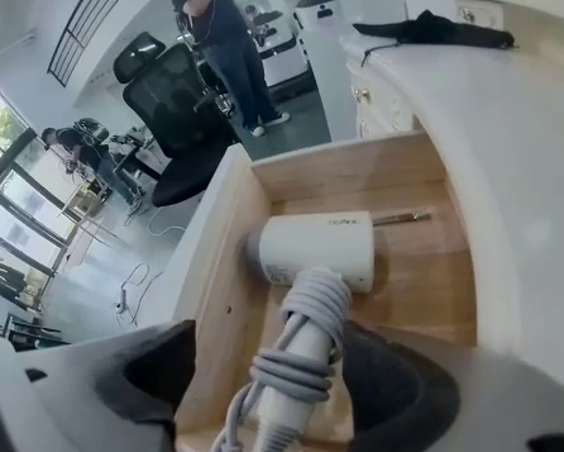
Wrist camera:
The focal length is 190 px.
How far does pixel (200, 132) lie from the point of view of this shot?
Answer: 1.033 m from the camera.
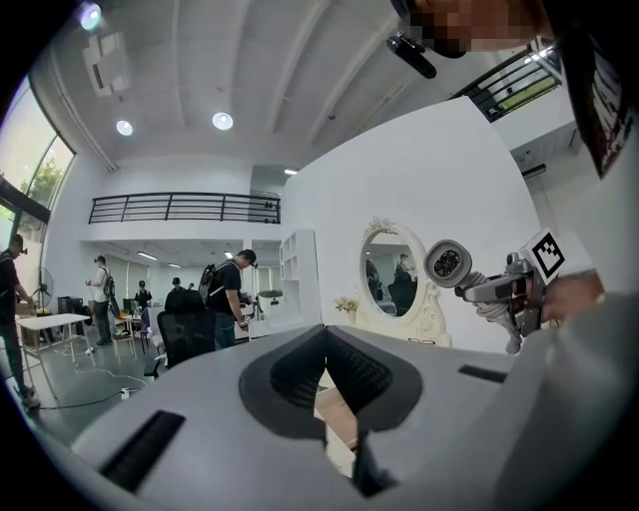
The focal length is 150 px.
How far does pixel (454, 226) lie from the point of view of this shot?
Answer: 0.566 m from the camera.
